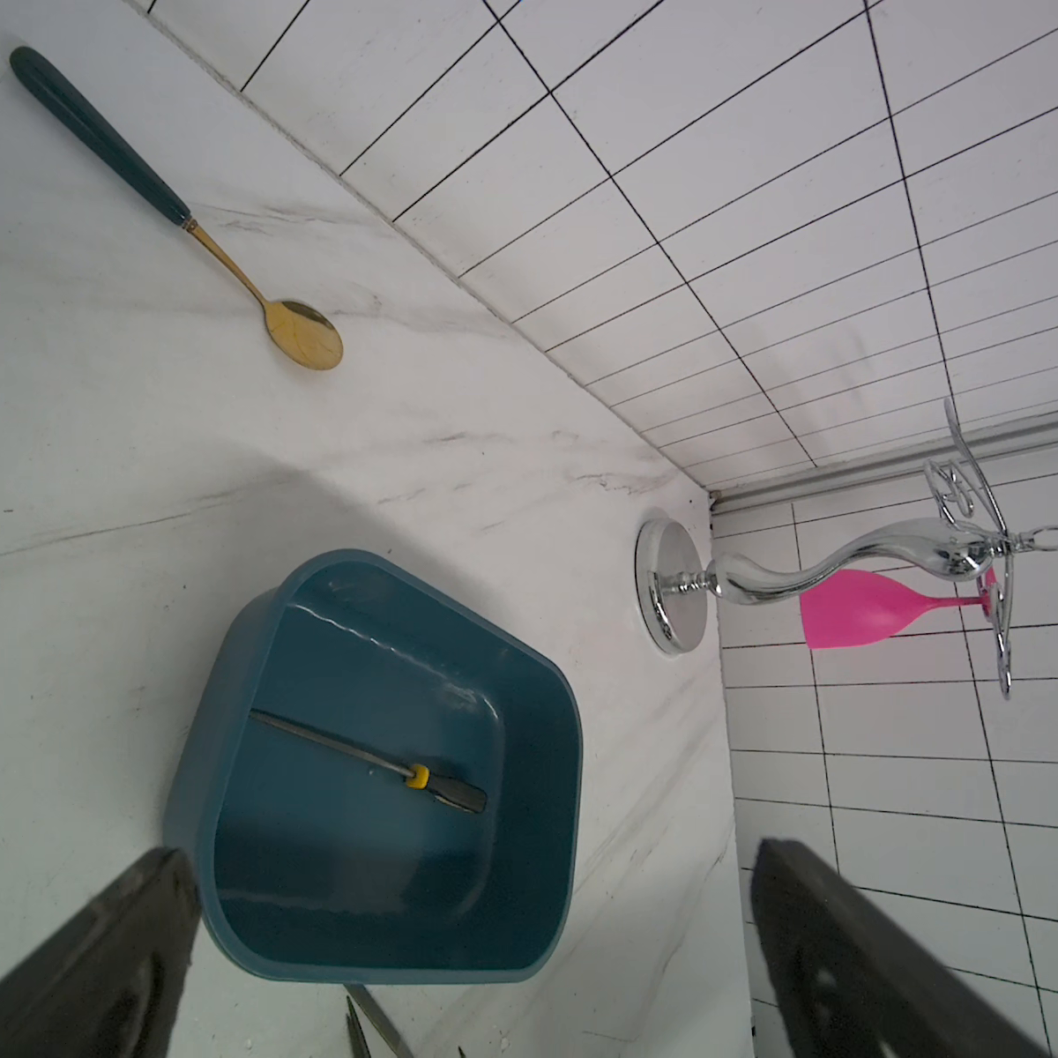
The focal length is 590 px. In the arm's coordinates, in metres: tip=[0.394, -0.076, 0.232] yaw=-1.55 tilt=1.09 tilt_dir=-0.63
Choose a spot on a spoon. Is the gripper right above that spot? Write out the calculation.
Spoon: pixel (301, 328)
Going straight down, the gripper lands at: (29, 793)
Offset right in the image ≈ 0.091 m
Offset up in the image ≈ 0.239 m
Image right, in the arm's axes = (cos(yaw), sin(yaw)) = (cos(-1.55), sin(-1.55)) = (0.021, -1.000)
Image up, in the arm's axes = (-sin(yaw), cos(yaw)) = (1.000, 0.021)
Move = offset right × image right + offset up × image up = 0.091 × (0.021, -1.000) + 0.239 × (1.000, 0.021) = (0.241, -0.086) m
Target = tip + move = (0.394, -0.076) + (0.241, -0.086) = (0.635, -0.162) m
Distance to move = √(0.241² + (-0.086)²) = 0.256 m
Lined up (within 0.02 m)? 0.256 ≥ 0.02, so no
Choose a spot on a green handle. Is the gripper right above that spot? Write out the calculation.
Green handle: pixel (31, 68)
Going straight down, the gripper lands at: (29, 793)
Offset right in the image ≈ -0.058 m
Offset up in the image ≈ 0.289 m
Image right, in the arm's axes = (cos(yaw), sin(yaw)) = (cos(-1.55), sin(-1.55)) = (0.021, -1.000)
Image up, in the arm's axes = (-sin(yaw), cos(yaw)) = (1.000, 0.021)
Move = offset right × image right + offset up × image up = -0.058 × (0.021, -1.000) + 0.289 × (1.000, 0.021) = (0.288, 0.064) m
Target = tip + move = (0.394, -0.076) + (0.288, 0.064) = (0.682, -0.012) m
Distance to move = √(0.288² + 0.064²) = 0.295 m
Lined up (within 0.02 m)? 0.295 ≥ 0.02, so no
